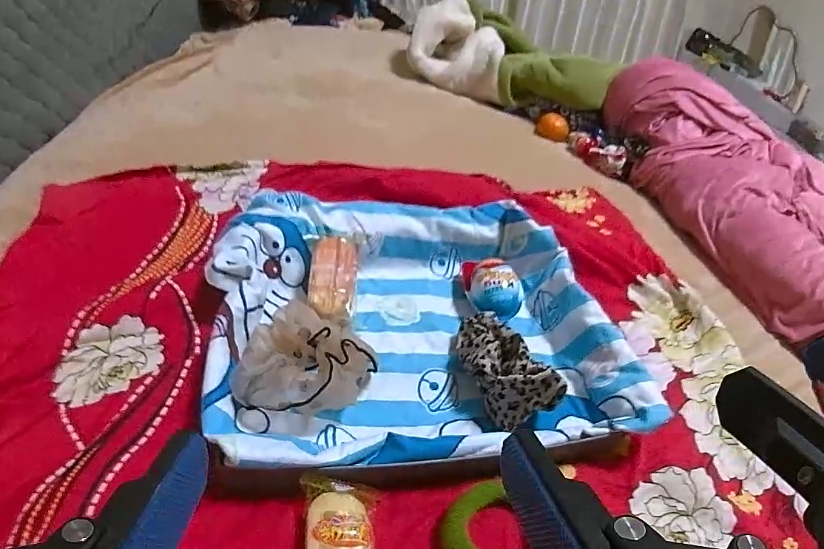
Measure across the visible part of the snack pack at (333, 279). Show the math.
Physical span ~ 3.8 cm
Endpoints: (308, 276), (355, 282)
Span in the image = sqrt((355 - 308)**2 + (282 - 276)**2) = 47 px
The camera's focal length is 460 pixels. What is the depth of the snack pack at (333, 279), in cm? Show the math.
Depth = focal length * physical span / span in the image = 460 * 3.8 / 47 = 37.2 cm
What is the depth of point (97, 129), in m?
0.65
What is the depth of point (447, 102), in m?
0.86
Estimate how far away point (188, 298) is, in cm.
37.4
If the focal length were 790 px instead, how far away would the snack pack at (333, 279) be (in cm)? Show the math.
Depth = focal length * physical span / span in the image = 790 * 3.8 / 47 = 63.9 cm
